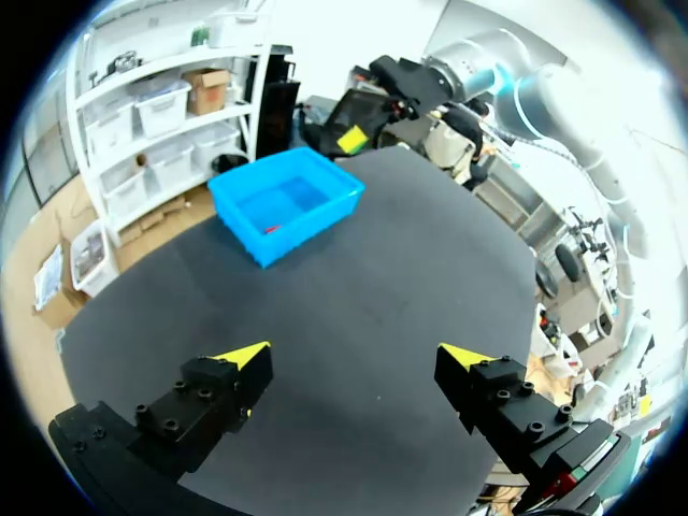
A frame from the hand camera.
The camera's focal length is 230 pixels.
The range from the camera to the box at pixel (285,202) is 41.5cm.
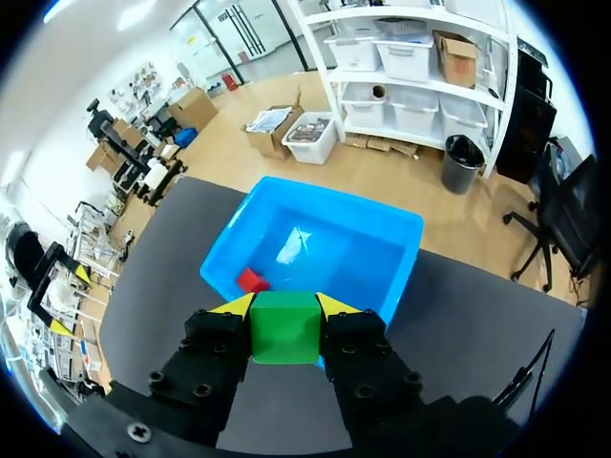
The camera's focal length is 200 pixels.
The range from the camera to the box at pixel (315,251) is 27.5cm.
